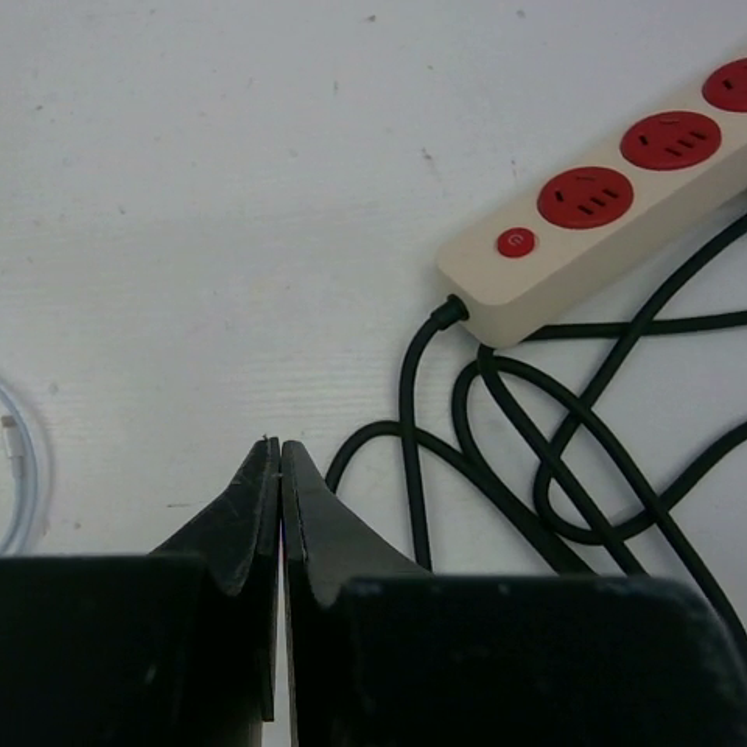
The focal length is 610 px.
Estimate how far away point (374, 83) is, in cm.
30.5
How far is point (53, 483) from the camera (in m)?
0.285
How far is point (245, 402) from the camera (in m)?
0.286
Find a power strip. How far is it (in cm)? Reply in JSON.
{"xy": [565, 237], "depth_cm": 24.6}
